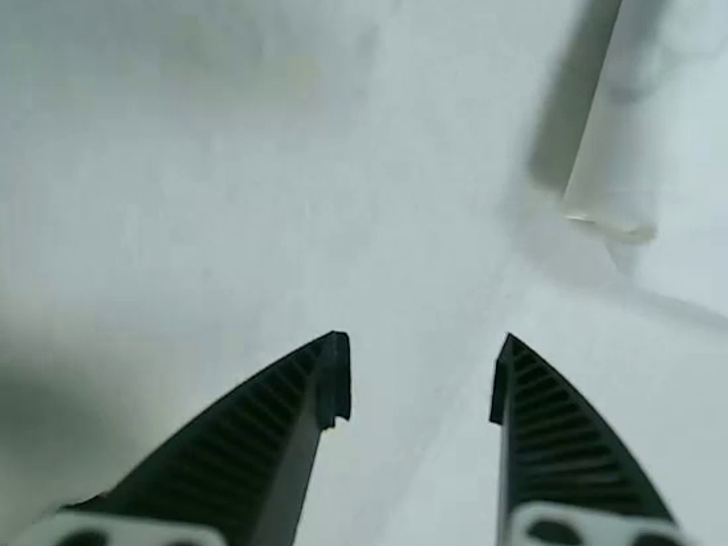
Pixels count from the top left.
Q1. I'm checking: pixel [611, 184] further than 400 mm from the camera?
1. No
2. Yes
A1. 1. No

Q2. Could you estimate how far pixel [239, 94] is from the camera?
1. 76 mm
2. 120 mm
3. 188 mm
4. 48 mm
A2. 3. 188 mm

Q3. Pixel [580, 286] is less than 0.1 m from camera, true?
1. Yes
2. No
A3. 2. No

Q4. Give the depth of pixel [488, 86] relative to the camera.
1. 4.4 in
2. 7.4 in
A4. 2. 7.4 in

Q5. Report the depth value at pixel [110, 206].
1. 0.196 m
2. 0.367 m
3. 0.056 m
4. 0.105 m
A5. 1. 0.196 m

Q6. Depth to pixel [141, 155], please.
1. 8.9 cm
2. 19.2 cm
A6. 2. 19.2 cm

